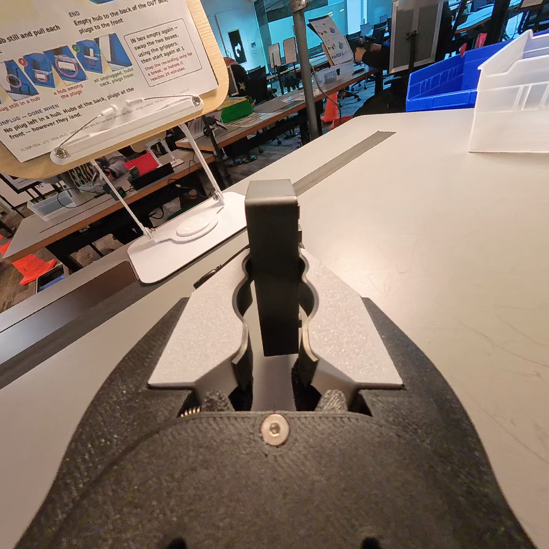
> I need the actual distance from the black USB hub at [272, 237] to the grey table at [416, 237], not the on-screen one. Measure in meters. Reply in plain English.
Best guess: 0.209 m.
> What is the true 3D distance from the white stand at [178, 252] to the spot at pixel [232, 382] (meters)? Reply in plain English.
Close to 0.319 m.
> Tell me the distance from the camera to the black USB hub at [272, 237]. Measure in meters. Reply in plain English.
The depth is 0.109 m.
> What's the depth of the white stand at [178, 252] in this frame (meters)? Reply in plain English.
I'd say 0.353 m.
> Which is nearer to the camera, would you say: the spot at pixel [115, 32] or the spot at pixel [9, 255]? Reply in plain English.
The spot at pixel [115, 32].
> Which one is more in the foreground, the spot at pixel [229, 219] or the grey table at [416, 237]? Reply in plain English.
Looks like the grey table at [416, 237].
